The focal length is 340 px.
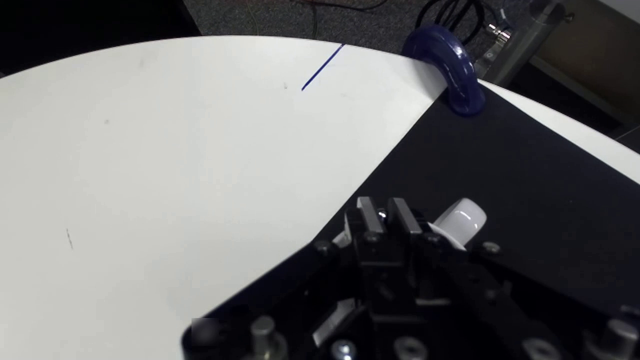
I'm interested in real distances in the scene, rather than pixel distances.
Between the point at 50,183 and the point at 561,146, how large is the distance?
455 mm

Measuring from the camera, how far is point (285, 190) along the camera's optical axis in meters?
0.297

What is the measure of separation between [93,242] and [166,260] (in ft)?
0.231

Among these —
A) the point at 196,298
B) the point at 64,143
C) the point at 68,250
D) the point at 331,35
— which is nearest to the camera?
the point at 196,298

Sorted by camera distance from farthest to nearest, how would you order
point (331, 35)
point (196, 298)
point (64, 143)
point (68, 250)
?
point (331, 35), point (64, 143), point (68, 250), point (196, 298)

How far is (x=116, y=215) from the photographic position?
0.304 metres

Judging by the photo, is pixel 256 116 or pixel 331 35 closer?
pixel 256 116

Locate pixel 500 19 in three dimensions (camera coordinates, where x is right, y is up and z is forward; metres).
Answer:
(0.401, 0.346, 0.741)

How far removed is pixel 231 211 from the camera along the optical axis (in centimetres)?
29.6

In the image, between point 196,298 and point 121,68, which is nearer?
point 196,298

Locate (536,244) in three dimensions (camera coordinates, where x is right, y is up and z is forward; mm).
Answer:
(171, -50, 264)

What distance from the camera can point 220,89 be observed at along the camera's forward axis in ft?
1.098

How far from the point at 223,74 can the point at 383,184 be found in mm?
191

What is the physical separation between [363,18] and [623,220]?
1.187 metres

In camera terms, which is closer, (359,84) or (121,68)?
(359,84)

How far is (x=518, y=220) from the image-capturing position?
0.887ft

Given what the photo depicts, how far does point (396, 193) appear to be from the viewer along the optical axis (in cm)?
28.6

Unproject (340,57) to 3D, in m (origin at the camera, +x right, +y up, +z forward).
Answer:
(0.025, 0.118, 0.332)

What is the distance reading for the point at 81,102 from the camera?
0.345 meters

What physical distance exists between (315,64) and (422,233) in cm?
24.4

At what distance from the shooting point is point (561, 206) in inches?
10.66

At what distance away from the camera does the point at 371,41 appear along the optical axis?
1.233 meters

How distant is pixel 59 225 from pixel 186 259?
4.96 inches
